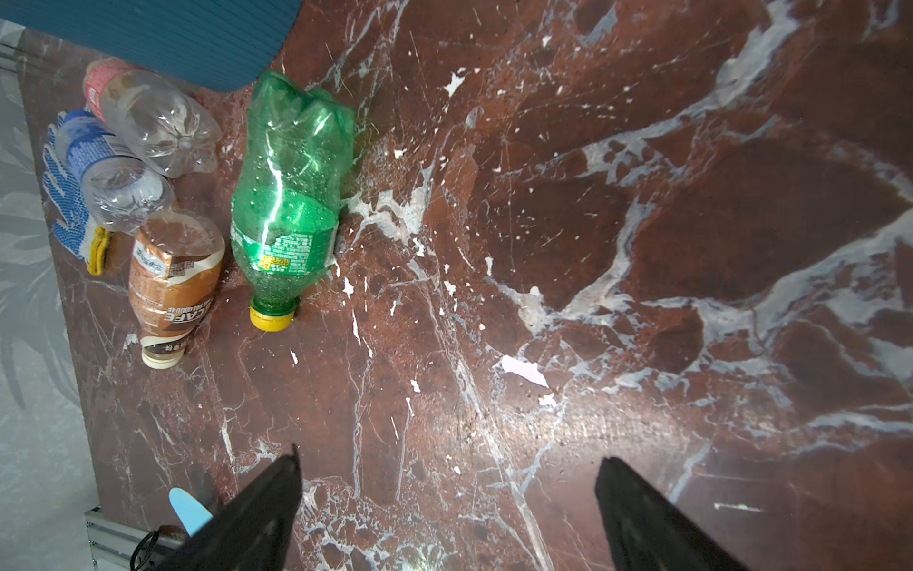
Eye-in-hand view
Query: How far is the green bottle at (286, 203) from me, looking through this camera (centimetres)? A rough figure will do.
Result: approximately 18 cm
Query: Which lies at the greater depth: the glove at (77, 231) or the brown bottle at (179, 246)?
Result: the glove
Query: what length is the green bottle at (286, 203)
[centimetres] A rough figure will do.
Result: approximately 16 cm
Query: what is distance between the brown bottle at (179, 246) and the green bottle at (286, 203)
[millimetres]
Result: approximately 133 mm
